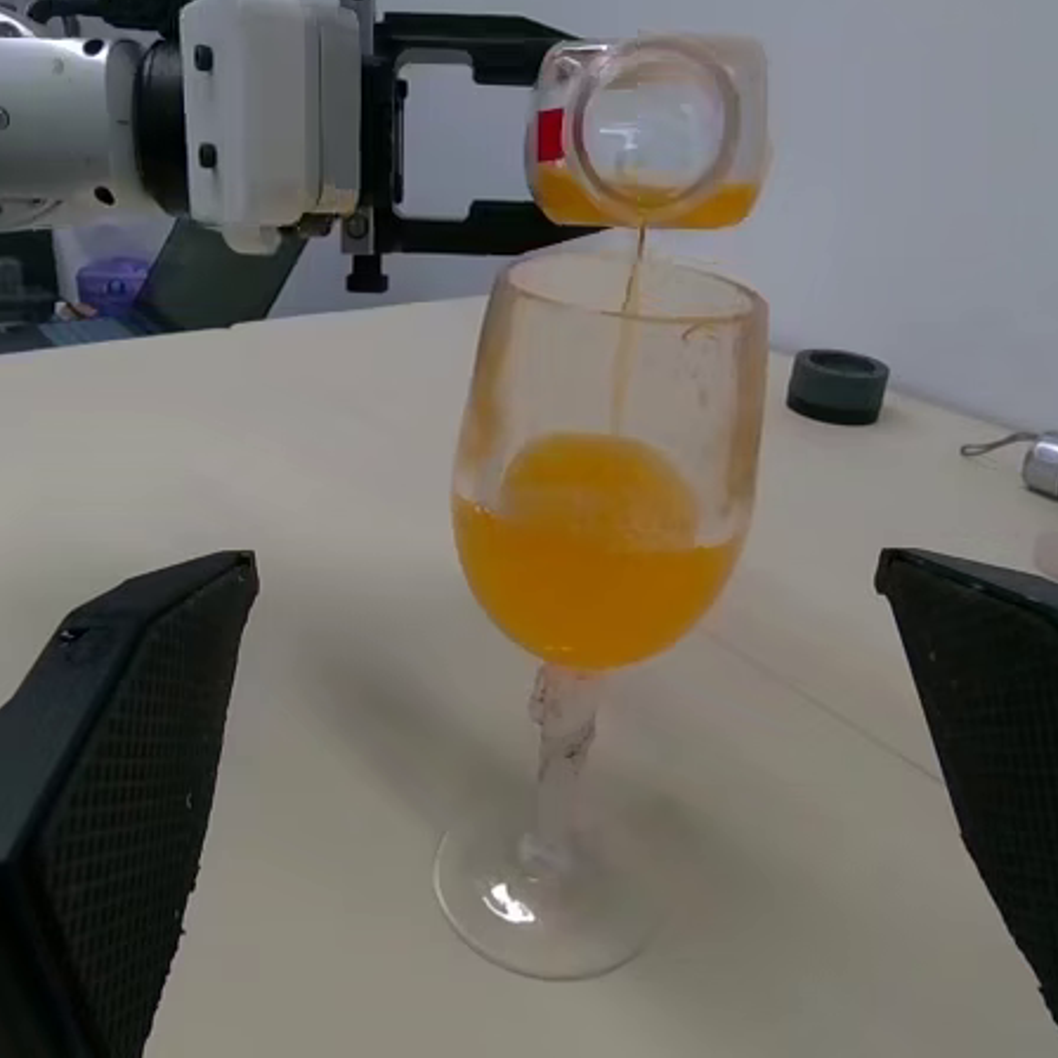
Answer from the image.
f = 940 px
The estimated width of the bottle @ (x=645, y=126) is 49 millimeters.
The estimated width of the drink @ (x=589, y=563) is 56 millimeters.
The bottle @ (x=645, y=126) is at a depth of 183 millimeters.
